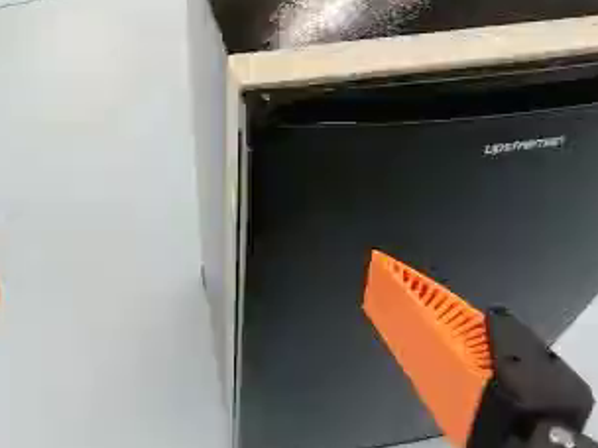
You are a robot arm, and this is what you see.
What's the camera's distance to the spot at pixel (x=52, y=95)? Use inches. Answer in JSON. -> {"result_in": 63.2}
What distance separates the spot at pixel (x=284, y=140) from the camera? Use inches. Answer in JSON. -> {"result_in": 14.6}
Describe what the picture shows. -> A gripper with a bright ribbed finger reaches in from the lower right towards a dark door with lettering near its top, under a pale-edged counter beside a plain light surface.
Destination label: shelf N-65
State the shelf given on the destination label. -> The destination label gives shelf N-65.
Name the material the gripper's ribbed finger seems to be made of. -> Flexible plastic or rubber
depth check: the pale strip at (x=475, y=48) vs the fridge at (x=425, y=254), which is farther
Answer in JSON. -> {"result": "fridge"}
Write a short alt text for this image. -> An orange-fingered gripper in front of a dark, flat-fronted appliance set under a counter.
